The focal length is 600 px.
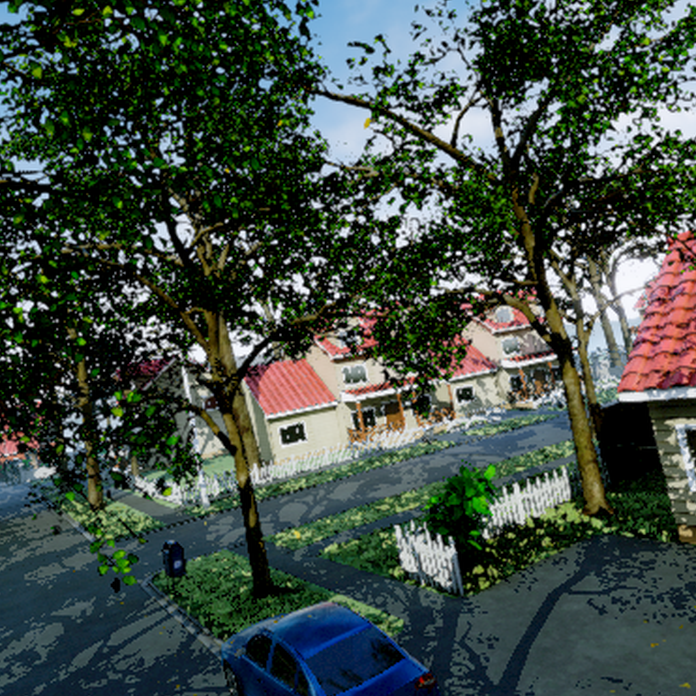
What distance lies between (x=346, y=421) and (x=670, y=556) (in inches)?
1122

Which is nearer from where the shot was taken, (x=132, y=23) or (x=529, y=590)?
(x=132, y=23)

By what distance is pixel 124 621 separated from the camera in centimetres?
1490

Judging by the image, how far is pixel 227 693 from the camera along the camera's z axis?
10.5 meters

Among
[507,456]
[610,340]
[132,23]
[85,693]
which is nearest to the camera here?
[132,23]

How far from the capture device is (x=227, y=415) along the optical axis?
15037 mm

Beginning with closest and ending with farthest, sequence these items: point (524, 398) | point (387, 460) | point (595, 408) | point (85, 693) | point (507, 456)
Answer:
1. point (85, 693)
2. point (595, 408)
3. point (507, 456)
4. point (387, 460)
5. point (524, 398)

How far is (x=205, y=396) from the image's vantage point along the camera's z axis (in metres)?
54.3

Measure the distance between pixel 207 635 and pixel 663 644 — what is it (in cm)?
885

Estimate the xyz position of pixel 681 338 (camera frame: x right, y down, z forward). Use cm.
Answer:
(701, -22, 1303)

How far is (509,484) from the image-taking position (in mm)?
21787

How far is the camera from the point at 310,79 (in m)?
34.5

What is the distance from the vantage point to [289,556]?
1798cm

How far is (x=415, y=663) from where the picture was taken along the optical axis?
26.8 feet

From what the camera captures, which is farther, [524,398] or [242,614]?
[524,398]

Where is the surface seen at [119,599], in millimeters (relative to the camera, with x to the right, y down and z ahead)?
(-6451, 7022, 16819)

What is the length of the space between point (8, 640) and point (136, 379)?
38339 mm

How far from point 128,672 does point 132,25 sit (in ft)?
38.5

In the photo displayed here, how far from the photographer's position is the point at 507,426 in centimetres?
3789

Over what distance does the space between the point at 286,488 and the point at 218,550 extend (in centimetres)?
984

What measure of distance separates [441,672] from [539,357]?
1615 inches

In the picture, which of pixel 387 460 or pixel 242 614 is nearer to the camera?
pixel 242 614

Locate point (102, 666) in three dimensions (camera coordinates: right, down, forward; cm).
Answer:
(-509, 656, 1241)
